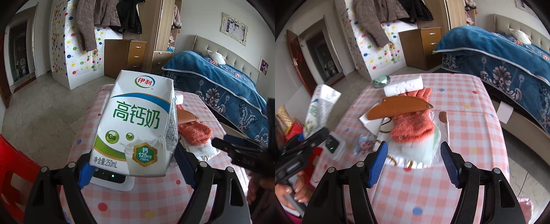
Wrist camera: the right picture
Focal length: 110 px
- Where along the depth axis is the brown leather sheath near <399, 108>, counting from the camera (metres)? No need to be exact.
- 0.22 metres.
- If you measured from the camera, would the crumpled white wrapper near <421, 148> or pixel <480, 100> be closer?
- The crumpled white wrapper near <421, 148> is the nearer one.
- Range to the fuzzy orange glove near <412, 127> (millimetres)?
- Roughly 170 millimetres from the viewpoint.
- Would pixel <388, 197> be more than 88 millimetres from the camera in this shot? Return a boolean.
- True
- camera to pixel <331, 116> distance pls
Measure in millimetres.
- Estimated at 1104 millimetres.
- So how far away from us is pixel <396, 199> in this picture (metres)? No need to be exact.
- The camera is 0.13 metres from pixel <396, 199>.
